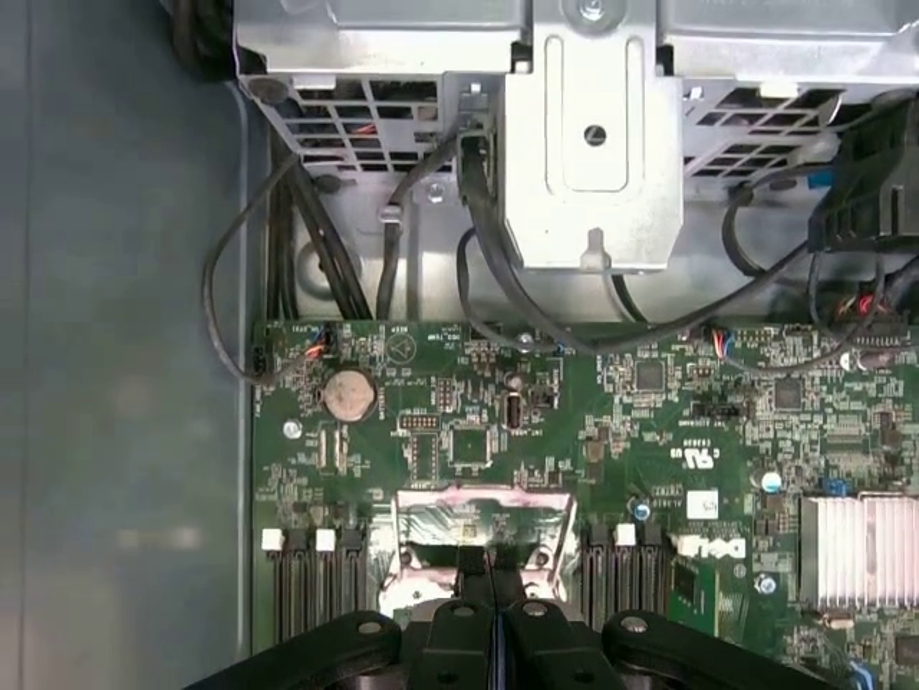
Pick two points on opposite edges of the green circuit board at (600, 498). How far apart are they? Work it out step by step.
Actual size: about 22.9 cm
Edge pixels: (254, 477), (807, 512)
Apparent size = sqrt((807 - 254)^2 + (512 - 477)^2) = 554 px
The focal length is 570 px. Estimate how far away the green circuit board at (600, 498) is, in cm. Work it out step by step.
Distance from the camera = focal length * actual size / apparent size = 570 * 22.9 / 554 = 23.6 cm
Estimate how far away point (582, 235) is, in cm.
15.2
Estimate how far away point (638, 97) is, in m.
0.152
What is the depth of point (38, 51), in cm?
11.3
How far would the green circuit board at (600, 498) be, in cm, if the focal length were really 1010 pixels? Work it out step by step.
Distance from the camera = focal length * actual size / apparent size = 1010 * 22.9 / 554 = 41.7 cm
